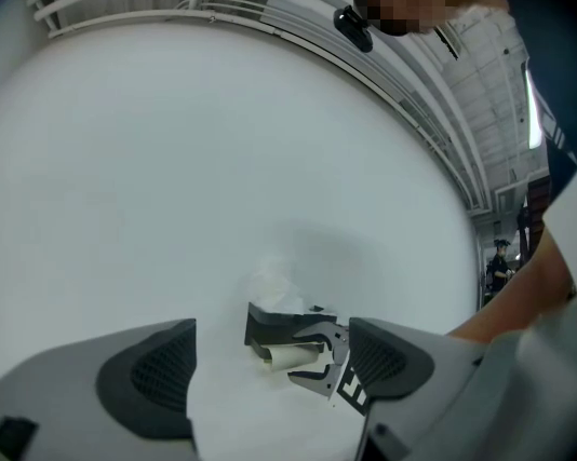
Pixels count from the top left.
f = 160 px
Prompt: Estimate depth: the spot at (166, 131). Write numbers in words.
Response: Thirty-one centimetres

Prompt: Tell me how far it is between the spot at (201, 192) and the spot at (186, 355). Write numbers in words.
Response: Thirty-three centimetres

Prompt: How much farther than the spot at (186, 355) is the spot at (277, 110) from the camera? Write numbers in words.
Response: Forty-two centimetres

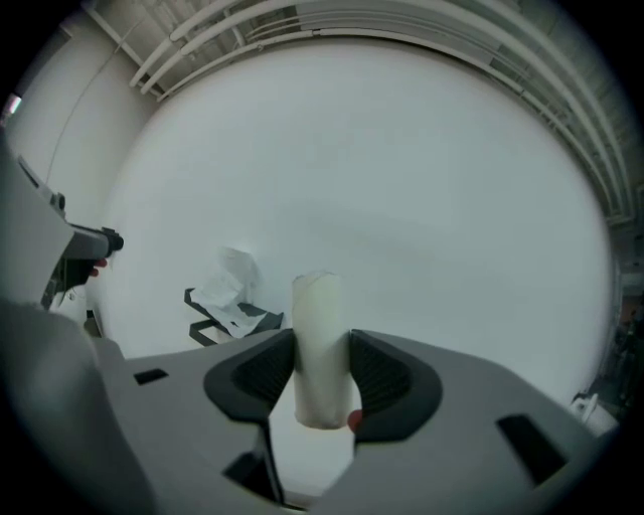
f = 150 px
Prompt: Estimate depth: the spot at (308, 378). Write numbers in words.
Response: Nine centimetres

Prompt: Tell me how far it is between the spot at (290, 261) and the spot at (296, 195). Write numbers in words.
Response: Thirteen centimetres

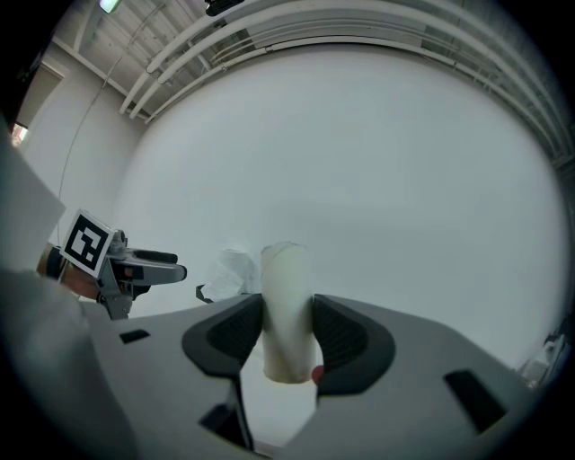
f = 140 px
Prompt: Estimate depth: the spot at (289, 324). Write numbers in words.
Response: Nine centimetres

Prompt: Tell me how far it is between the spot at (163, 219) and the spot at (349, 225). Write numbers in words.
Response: Sixty-eight centimetres

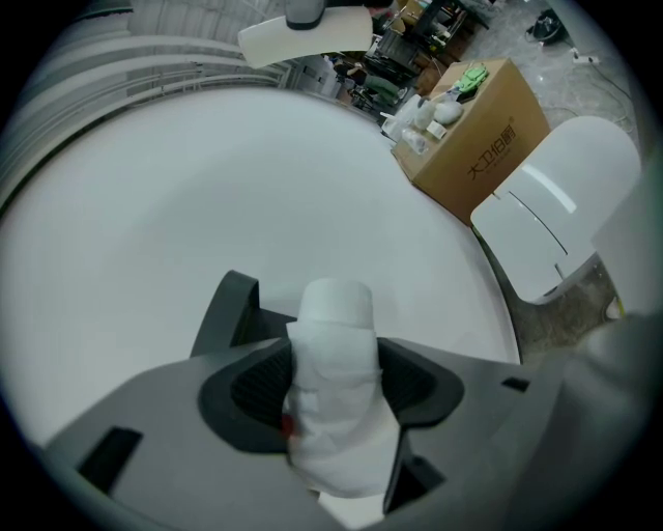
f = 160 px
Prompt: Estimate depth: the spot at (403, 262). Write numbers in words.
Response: Thirty-one centimetres

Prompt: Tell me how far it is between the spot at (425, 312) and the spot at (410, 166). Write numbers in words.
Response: Seventy-four centimetres

